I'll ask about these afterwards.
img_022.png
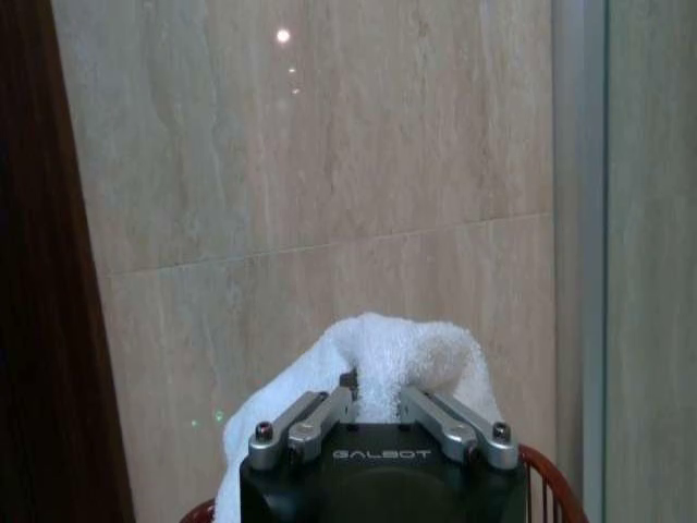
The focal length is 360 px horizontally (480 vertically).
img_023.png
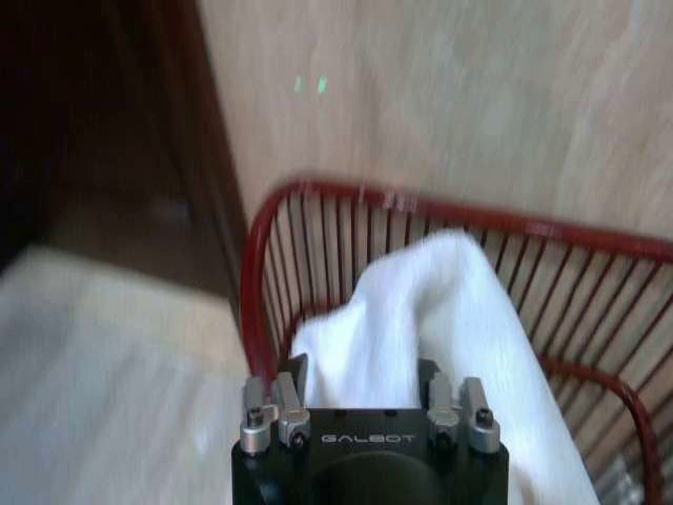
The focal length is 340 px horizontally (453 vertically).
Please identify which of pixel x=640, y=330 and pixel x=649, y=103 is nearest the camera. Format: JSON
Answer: {"answer": "pixel x=649, y=103"}
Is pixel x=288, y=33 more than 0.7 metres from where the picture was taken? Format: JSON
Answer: {"answer": false}
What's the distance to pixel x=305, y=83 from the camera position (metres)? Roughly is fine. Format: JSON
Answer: {"answer_m": 0.32}
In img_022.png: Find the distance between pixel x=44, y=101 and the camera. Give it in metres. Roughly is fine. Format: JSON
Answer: {"answer_m": 0.33}
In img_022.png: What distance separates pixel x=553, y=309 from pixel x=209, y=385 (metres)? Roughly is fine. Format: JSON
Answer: {"answer_m": 0.40}
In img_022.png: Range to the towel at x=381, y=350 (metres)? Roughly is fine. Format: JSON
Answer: {"answer_m": 0.18}
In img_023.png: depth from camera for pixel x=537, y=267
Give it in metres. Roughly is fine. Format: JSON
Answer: {"answer_m": 0.33}
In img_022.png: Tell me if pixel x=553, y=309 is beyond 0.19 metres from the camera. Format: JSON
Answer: {"answer": true}
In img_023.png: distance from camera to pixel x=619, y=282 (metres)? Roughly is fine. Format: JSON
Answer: {"answer_m": 0.30}
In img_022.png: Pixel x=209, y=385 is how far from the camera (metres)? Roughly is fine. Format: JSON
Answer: {"answer_m": 0.40}
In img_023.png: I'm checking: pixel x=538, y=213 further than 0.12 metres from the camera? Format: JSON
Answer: {"answer": true}
